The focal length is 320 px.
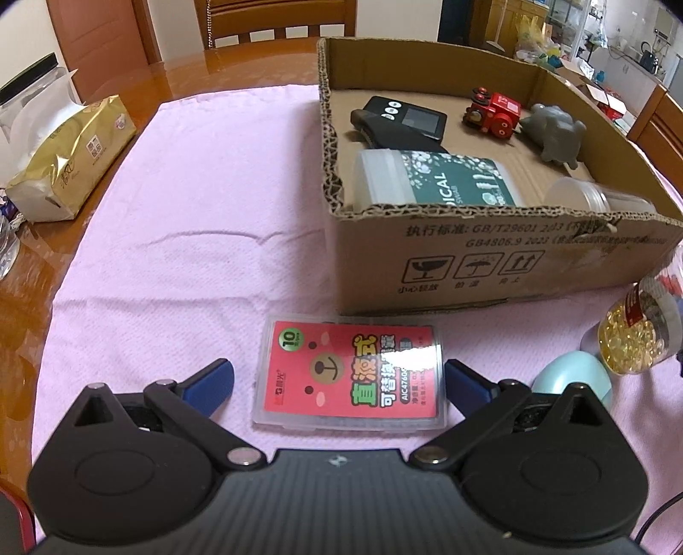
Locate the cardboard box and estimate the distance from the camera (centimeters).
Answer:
(491,261), 12.4 centimeters

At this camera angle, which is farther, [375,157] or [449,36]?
[449,36]

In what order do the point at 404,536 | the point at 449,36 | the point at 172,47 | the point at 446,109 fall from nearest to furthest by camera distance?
the point at 404,536 → the point at 446,109 → the point at 172,47 → the point at 449,36

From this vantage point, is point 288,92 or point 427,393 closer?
point 427,393

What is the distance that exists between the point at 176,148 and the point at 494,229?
0.27 meters

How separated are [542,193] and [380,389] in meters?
0.19

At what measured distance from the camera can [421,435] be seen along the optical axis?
128 mm

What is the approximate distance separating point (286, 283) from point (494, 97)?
243 millimetres

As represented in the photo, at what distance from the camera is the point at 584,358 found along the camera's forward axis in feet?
0.42

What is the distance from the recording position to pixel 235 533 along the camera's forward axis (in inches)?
1.51

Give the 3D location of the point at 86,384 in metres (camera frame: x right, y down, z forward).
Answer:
(-0.148, 0.057, 0.137)

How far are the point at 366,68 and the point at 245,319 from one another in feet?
0.84

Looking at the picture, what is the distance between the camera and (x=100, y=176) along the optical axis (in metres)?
0.23

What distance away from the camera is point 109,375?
0.461ft

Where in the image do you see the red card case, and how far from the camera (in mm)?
(351, 376), 139 mm

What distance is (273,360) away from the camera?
0.14 m

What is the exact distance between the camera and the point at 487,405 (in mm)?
77

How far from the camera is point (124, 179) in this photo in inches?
8.90

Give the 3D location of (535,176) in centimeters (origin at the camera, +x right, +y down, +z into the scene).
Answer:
(15.6, -8.7, 20.4)
